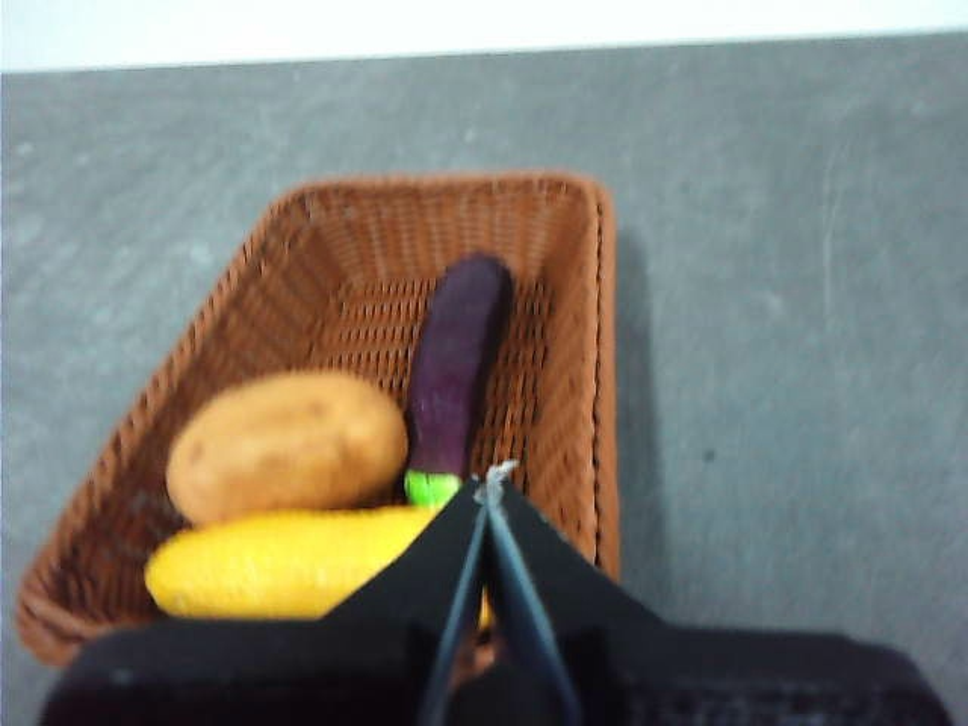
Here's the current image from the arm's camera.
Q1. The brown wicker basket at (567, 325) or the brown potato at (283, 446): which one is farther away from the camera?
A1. the brown wicker basket

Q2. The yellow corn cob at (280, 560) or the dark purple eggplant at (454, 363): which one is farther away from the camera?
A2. the dark purple eggplant

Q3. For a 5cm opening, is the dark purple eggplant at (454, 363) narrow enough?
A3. yep

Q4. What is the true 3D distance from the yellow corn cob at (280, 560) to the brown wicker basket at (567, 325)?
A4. 16.6cm

